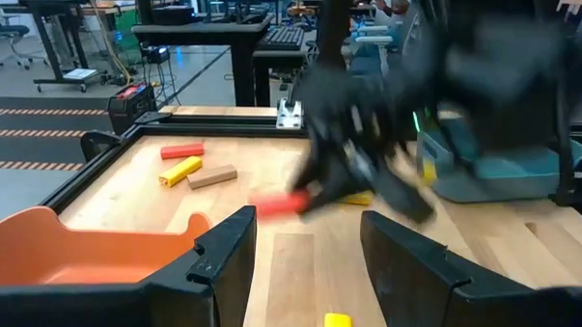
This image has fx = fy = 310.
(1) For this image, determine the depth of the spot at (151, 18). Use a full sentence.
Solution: The scene depth at the spot at (151, 18) is 112.6cm.
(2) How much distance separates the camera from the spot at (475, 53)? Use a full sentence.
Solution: The depth of the spot at (475, 53) is 19.2cm.
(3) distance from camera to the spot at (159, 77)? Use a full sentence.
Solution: The spot at (159, 77) is at a depth of 365.4cm.
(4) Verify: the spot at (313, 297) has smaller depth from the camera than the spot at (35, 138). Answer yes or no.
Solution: yes
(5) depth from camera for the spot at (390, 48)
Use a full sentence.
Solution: The z-distance from the camera to the spot at (390, 48) is 234.0cm.
